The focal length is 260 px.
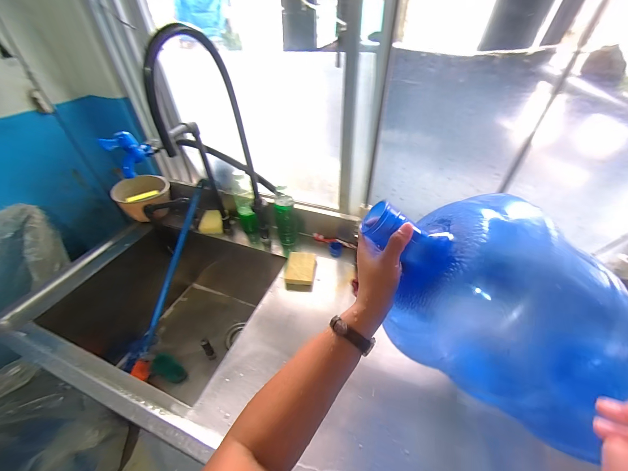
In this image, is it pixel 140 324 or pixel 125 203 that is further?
pixel 140 324

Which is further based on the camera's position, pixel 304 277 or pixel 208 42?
pixel 304 277

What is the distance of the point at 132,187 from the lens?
0.89 m

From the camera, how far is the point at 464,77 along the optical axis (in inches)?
21.67

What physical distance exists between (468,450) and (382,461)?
0.471ft

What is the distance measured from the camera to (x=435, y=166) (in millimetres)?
673

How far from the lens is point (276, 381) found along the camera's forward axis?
1.037 feet

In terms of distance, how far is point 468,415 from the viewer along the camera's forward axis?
1.519ft

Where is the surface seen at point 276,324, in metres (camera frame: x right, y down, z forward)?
(-0.091, 0.216, 0.638)

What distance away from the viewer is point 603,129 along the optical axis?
0.55 meters

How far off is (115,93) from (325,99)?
69.0cm

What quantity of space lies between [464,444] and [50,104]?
125.3 cm

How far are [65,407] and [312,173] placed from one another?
1113 mm

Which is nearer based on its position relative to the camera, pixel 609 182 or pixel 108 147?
pixel 108 147

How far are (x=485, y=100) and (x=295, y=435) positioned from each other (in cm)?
69.5

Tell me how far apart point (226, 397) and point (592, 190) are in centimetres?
91.1

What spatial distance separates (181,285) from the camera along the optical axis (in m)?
1.14

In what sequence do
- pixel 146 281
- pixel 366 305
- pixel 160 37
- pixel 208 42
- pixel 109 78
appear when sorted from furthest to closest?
pixel 146 281
pixel 109 78
pixel 208 42
pixel 160 37
pixel 366 305

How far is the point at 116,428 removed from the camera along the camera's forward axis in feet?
3.27

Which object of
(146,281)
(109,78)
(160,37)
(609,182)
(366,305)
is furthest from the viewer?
(146,281)

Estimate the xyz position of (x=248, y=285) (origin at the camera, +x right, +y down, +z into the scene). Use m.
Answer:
(-0.321, 0.246, 1.287)

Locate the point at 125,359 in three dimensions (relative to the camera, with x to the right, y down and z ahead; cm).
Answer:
(-66.2, 43.5, 92.9)

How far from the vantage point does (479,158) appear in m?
0.64
